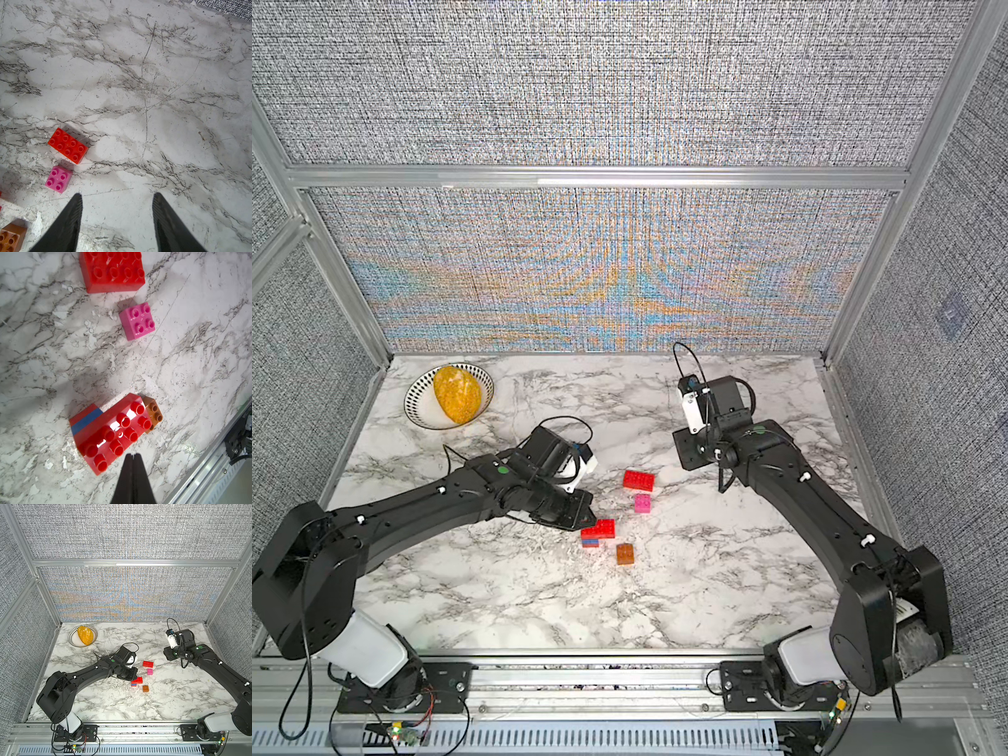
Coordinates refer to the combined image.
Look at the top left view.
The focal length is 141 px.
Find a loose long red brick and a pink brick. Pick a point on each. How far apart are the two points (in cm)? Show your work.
Loose long red brick: pixel (68, 145), depth ≈ 24.7 cm
Pink brick: pixel (59, 178), depth ≈ 23.5 cm
Gap in the image plane ≈ 5.1 cm
Depth gap = 24.7 - 23.5 = 1.2 cm
Distance = sqrt(gap in the image plane^2 + depth gap^2) = sqrt(5.1^2 + 1.2^2) = 5.2 cm
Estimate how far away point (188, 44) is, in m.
0.316
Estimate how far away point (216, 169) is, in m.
0.265
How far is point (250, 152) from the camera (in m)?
0.274
